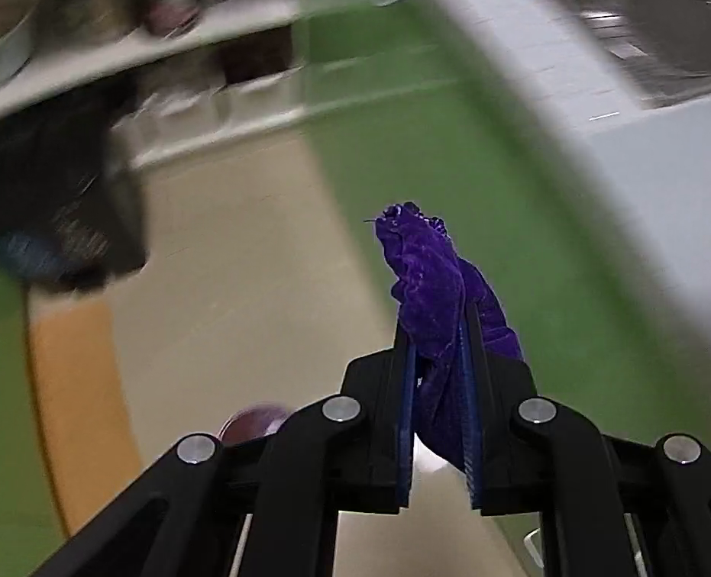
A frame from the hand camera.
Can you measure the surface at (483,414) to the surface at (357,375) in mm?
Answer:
approximately 28 millimetres
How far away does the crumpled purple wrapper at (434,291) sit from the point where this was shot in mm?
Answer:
approximately 115 millimetres
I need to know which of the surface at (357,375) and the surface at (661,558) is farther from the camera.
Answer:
the surface at (357,375)
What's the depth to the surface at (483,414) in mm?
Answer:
approximately 81 millimetres
